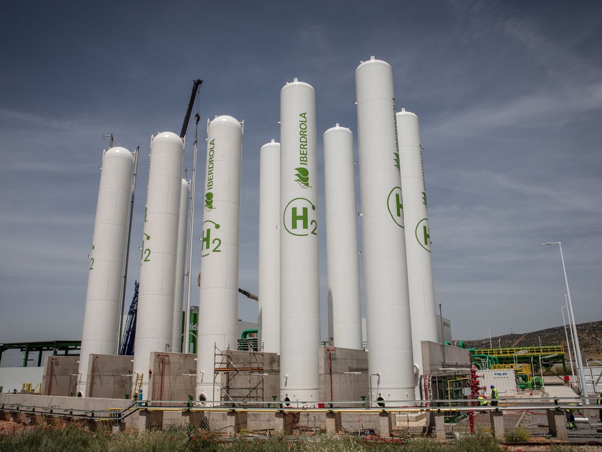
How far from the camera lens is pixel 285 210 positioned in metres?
27.0

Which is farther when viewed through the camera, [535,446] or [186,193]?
[186,193]

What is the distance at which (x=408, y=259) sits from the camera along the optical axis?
3211 centimetres

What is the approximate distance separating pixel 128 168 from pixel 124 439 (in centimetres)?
2492

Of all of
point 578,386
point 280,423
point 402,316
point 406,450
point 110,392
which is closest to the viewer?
point 406,450

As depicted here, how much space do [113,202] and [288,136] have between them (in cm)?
1583

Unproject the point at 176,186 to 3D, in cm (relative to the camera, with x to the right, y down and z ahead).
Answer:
(-884, -282, 3391)

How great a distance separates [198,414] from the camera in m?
23.2

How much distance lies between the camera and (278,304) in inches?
1380

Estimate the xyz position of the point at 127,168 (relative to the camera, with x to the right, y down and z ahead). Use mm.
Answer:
(-13529, -4506, 37414)

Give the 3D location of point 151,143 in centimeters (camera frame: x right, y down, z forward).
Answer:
(-1088, -599, 3495)

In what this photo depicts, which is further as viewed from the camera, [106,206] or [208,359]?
[106,206]

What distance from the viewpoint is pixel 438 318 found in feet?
127

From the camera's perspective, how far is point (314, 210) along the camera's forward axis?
27317 mm

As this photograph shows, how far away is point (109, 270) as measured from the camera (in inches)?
1364

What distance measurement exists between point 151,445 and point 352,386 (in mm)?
12480

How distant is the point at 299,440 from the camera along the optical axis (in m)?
17.1

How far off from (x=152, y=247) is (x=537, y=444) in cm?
2486

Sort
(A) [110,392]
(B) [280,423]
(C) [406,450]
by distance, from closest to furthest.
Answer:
1. (C) [406,450]
2. (B) [280,423]
3. (A) [110,392]

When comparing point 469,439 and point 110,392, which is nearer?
point 469,439

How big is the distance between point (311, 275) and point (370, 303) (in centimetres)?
355

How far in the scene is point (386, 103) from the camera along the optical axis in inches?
1087

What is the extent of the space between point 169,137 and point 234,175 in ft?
22.3
